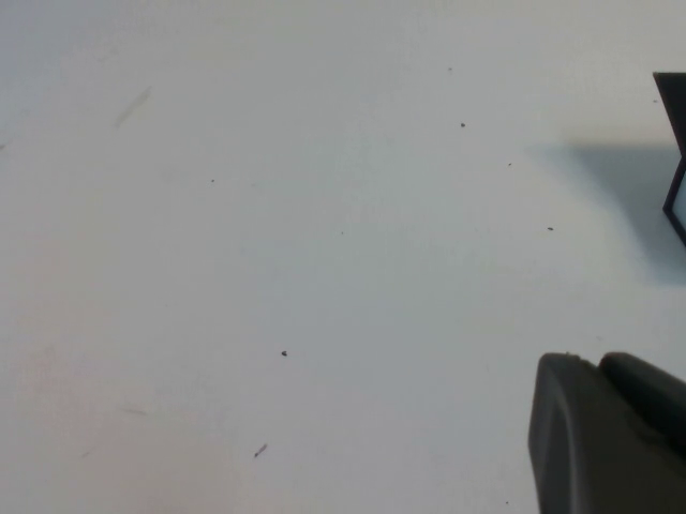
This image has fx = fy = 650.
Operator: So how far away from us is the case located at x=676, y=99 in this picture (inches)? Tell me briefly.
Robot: The case located at x=676, y=99 has a depth from the camera of 13.9 inches.
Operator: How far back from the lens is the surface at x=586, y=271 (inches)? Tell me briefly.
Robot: Relative to the camera, the surface at x=586, y=271 sits at a depth of 12.9 inches.
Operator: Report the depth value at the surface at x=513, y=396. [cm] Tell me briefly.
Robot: Along the camera's viewing axis, the surface at x=513, y=396 is 27.2 centimetres out.
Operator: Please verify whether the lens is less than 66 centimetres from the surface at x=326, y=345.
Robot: Yes.
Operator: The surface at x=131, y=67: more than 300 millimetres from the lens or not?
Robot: Yes.
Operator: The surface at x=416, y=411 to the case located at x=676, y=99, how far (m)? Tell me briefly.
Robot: The surface at x=416, y=411 and the case located at x=676, y=99 are 0.230 metres apart.
